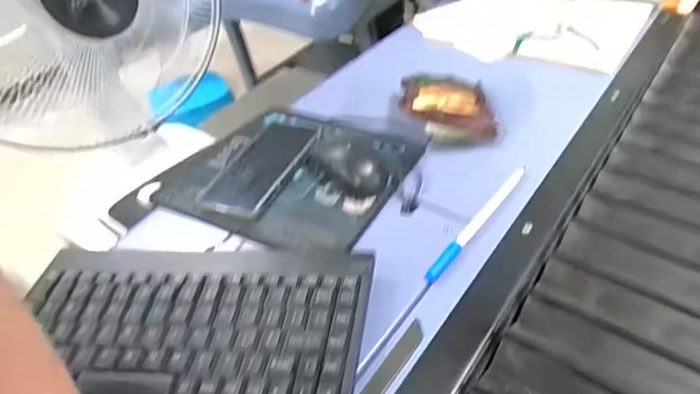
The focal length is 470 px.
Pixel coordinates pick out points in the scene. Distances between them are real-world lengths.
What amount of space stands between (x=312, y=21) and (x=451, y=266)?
1.270 m

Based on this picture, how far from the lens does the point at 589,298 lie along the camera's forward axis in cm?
37.6

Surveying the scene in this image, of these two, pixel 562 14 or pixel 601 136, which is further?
pixel 562 14

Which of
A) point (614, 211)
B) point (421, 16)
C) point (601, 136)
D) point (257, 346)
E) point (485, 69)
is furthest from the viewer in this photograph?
point (421, 16)

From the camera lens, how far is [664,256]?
393mm

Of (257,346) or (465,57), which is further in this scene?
(465,57)

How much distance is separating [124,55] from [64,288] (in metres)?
0.591

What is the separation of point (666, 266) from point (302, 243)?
13.26 inches

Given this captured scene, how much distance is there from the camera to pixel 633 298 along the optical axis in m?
0.368

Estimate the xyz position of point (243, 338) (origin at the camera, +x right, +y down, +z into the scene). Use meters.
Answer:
(-0.077, 0.106, 0.368)

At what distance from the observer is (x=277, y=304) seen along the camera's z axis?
0.382 metres

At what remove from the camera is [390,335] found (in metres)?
0.367

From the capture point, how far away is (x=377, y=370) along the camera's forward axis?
351 mm

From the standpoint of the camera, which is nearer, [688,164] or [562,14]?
[688,164]

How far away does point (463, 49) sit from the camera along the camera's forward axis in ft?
2.311

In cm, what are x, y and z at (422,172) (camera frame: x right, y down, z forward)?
(8.1, -2.7, 50.5)

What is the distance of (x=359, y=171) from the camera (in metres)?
0.500

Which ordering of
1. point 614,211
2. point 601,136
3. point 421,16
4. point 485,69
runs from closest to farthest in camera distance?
point 614,211 → point 601,136 → point 485,69 → point 421,16

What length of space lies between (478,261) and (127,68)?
2.547ft

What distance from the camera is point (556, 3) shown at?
2.390ft

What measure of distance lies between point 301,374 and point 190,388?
0.254 feet

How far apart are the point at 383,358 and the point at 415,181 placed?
0.203 metres

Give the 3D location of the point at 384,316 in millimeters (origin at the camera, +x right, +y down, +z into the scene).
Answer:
(30, 97, 380)
